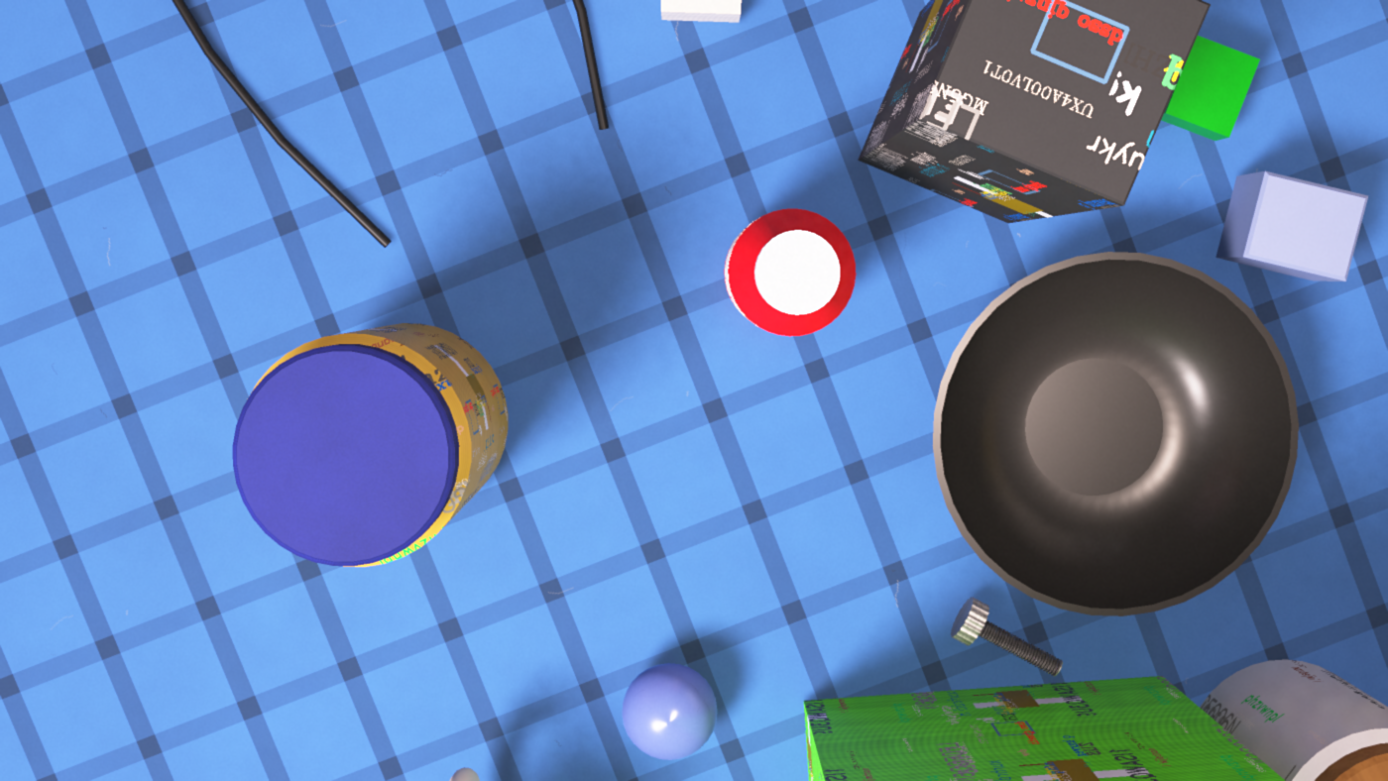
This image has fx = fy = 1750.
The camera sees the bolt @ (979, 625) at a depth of seventy-three centimetres.
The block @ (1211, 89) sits seventy-one centimetres from the camera.
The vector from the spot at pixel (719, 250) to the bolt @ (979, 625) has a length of nineteen centimetres.
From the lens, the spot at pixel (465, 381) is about sixty-five centimetres away.
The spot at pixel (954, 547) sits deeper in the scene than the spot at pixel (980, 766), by eleven centimetres.
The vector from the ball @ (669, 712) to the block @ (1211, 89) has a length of thirty-four centimetres.
